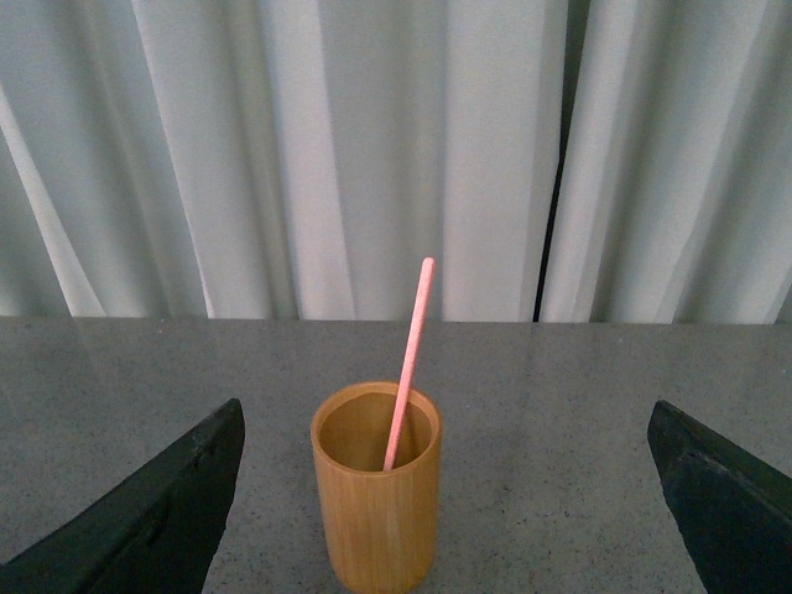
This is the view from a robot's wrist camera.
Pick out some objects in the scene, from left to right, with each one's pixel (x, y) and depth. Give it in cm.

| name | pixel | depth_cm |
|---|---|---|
| wooden cup | [380, 526] | 29.3 |
| pink straw | [427, 270] | 31.8 |
| gray curtain | [555, 160] | 55.6 |

